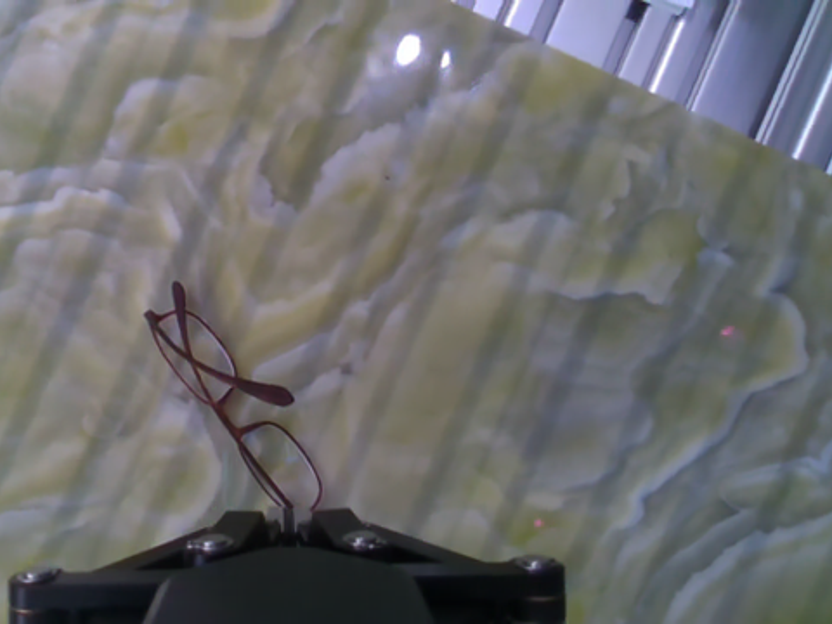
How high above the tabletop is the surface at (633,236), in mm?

0 millimetres

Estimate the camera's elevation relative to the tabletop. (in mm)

391 millimetres

